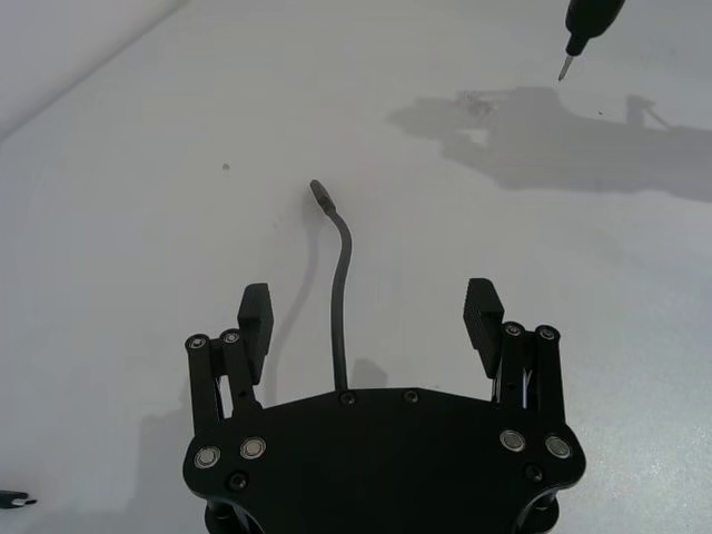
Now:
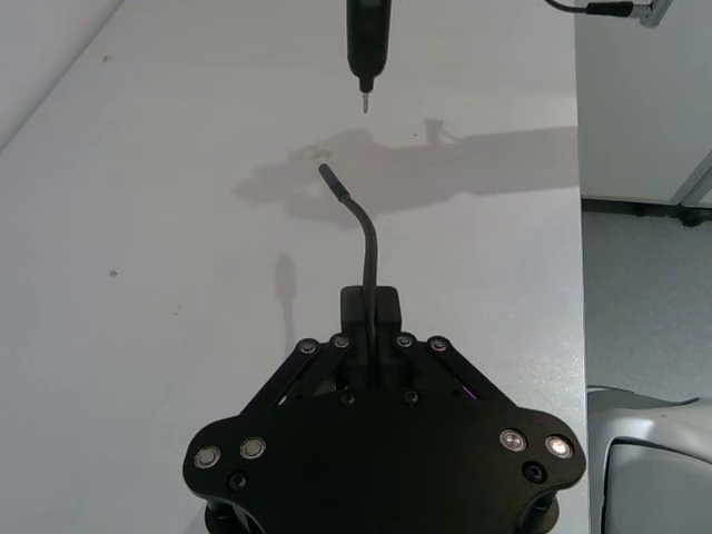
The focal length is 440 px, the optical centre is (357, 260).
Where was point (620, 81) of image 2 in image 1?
out of view
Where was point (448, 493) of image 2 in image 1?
on the gripper
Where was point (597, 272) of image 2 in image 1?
out of view
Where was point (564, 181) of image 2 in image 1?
out of view
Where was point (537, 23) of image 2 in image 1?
out of view
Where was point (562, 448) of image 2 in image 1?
on the gripper
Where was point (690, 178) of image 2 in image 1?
out of view
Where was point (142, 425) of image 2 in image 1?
hidden
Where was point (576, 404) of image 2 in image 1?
out of view
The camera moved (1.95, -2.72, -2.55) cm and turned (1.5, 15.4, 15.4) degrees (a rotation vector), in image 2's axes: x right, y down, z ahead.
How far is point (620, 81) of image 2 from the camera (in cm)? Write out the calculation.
Same point in image 1: out of view, so can't triangulate
Depth ≈ 102.9 cm
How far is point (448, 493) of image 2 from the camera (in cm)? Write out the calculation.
Same point in image 1: it moves with the camera, so can't triangulate
Depth ≈ 9.2 cm
